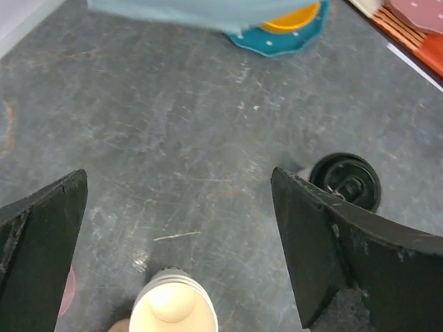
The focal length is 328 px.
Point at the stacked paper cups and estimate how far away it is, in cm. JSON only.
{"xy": [173, 309], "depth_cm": 32.8}
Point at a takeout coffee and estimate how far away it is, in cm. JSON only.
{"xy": [344, 181], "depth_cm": 38.0}
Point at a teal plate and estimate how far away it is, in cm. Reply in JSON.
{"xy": [277, 39], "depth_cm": 53.3}
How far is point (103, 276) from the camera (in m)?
0.463
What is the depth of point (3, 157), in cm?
48.7
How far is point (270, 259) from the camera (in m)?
0.478
